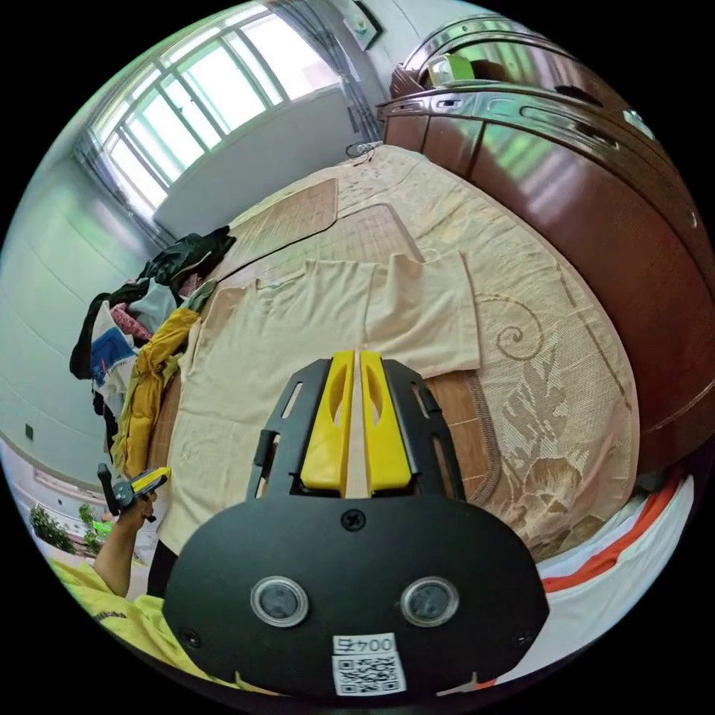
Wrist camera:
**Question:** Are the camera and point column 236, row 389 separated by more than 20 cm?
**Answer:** Yes

